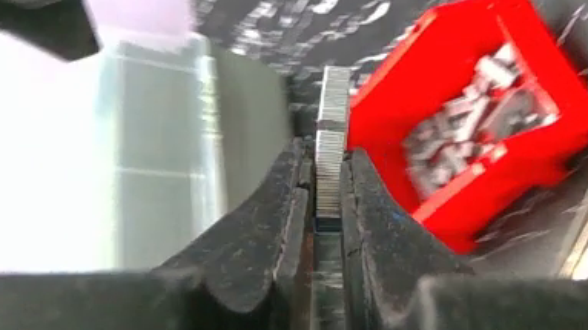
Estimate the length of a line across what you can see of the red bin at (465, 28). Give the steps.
Physical size ≈ 13.2 cm
Opposite edges: (407, 35), (537, 186)
Apparent size = √((537 - 407)² + (186 - 35)²) = 199 px
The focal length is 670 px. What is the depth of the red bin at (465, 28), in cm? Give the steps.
Depth = focal length × physical size / apparent size = 670 × 13.2 / 199 = 44.4 cm
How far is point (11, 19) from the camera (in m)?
0.200
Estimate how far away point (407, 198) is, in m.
0.518
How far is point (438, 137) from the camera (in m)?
0.522
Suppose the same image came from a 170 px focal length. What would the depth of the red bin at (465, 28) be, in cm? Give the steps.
Depth = focal length × physical size / apparent size = 170 × 13.2 / 199 = 11.3 cm
